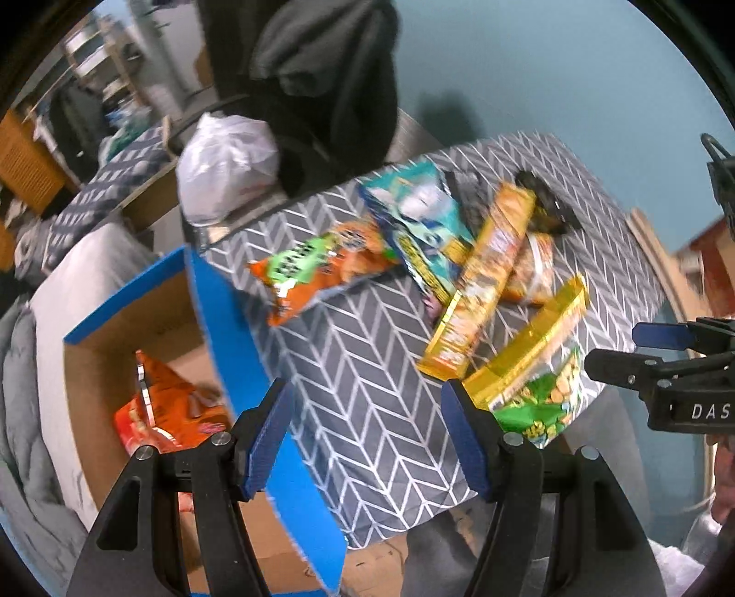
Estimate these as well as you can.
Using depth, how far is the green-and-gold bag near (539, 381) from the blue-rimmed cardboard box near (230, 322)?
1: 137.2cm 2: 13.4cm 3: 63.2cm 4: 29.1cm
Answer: 4
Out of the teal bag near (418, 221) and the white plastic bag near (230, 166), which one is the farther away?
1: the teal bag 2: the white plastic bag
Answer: 2
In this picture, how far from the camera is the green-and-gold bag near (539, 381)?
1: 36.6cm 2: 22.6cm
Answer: 2
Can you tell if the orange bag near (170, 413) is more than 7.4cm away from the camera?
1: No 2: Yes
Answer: 2
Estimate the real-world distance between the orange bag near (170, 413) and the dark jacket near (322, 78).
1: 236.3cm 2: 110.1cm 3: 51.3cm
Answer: 3
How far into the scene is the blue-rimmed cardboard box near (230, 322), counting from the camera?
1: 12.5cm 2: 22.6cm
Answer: 2
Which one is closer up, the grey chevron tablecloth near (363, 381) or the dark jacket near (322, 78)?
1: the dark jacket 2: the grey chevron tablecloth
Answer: 2
